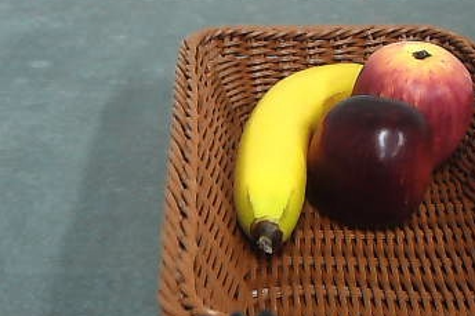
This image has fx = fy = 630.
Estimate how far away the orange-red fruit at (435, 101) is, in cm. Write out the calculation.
Physical size ≈ 6.7 cm
Endpoints: (379, 50), (466, 130)
Size in the image = √((466 − 379)² + (130 − 50)²) = 118 px
Distance from the camera = focal length × physical size / size in the image = 630 × 6.7 / 118 = 35.8 cm
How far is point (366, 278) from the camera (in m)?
0.298
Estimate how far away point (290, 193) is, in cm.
29.9
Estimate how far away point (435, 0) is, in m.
0.721
